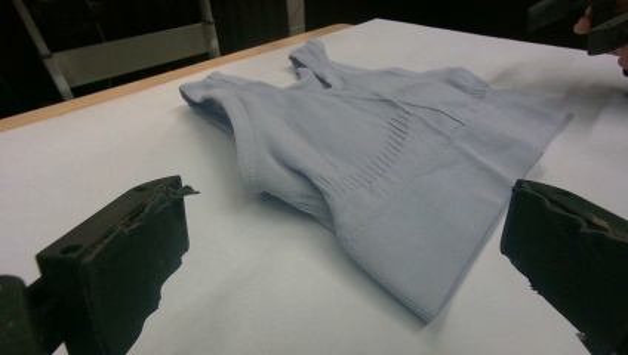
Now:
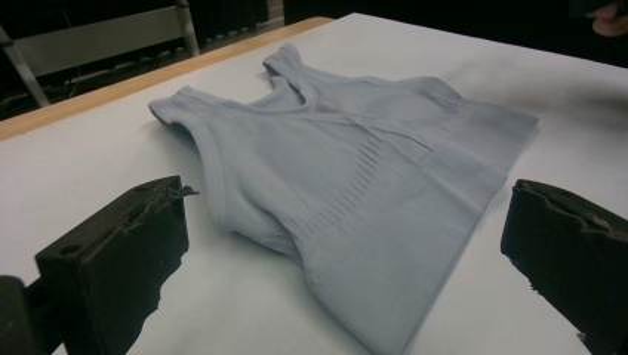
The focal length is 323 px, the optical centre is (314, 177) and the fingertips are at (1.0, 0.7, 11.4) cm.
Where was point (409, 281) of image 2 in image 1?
[444, 243]
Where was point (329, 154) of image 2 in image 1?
[358, 125]
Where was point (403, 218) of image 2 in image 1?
[435, 185]
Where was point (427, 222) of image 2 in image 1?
[460, 190]
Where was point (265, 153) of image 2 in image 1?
[295, 122]
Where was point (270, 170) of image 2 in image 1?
[299, 137]
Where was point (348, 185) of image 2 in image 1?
[378, 153]
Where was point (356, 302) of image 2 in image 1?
[389, 259]
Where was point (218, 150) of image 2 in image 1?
[249, 116]
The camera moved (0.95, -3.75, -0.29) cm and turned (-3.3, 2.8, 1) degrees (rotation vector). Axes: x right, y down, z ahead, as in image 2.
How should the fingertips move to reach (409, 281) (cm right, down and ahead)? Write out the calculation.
Same point in image 1: (444, 243)
Lens distortion: small
With the camera's turn undone = (444, 243) rotated by (3.3, -2.8, -1) degrees = (426, 221)
Shift in y = 221 - 281 = -60 px
Pixels from centre = 221 - 177 = 44 px
Depth = (focal length * move down - pixels from centre * move ahead) / shift = (323 * (-3.75) - 44 * (-0.29)) / (-60) = (-1211.25 - (-12.76)) / (-60) = -1198.49 / (-60) = 20.0 cm
Right of the camera = (x - centre x) * depth / focal length = (409 - 314) * 20.0 / 323 = 5.9 cm
Down from the camera = (y - centre y) * depth / focal length = (281 - 177) * 20.0 / 323 = 6.4 cm
Offset = (right, down, depth) - fingertips = (5.9, 6.4, 20.0) - (1.0, 0.7, 11.4) = (4.9, 5.7, 8.6) cm
Between the fingers? no
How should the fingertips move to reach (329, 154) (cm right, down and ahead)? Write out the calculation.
Same point in image 1: (358, 125)
Lens distortion: small
With the camera's turn undone = (358, 125) rotated by (3.3, -2.8, -1) degrees = (341, 105)
Shift in y = 105 - 154 = -49 px
Pixels from centre = 105 - 177 = -72 px
Depth = (focal length * move down - pixels from centre * move ahead) / shift = (323 * (-3.75) - (-72) * (-0.29)) / (-49) = (-1211.25 - 20.88) / (-49) = -1232.13 / (-49) = 25.1 cm
Right of the camera = (x - centre x) * depth / focal length = (329 - 314) * 25.1 / 323 = 1.2 cm
Down from the camera = (y - centre y) * depth / focal length = (154 - 177) * 25.1 / 323 = -1.8 cm
Offset = (right, down, depth) - fingertips = (1.2, -1.8, 25.1) - (1.0, 0.7, 11.4) = (0.2, -2.5, 13.7) cm
Between the fingers? no
